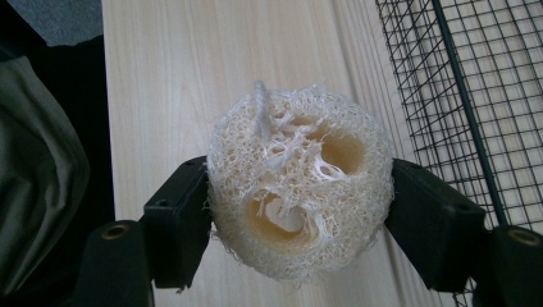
[INFO] width of the pale loofah sponge: 5 centimetres
[INFO] lens-to-pale loofah sponge distance: 7 centimetres
